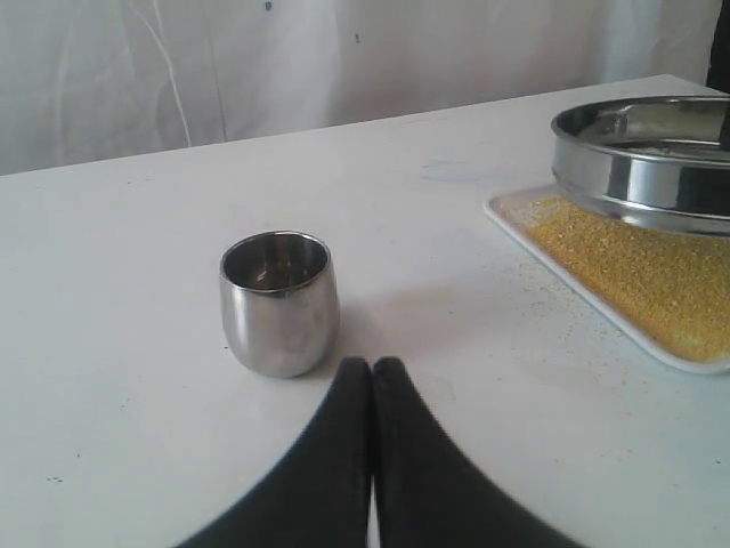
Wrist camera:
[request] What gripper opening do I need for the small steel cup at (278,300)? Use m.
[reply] My estimate is 0.070 m.
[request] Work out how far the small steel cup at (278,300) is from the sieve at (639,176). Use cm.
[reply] Around 20.9 cm, point to point.
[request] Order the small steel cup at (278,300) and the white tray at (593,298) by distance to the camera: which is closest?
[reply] the small steel cup
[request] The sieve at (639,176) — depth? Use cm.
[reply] The depth is 30.8 cm.
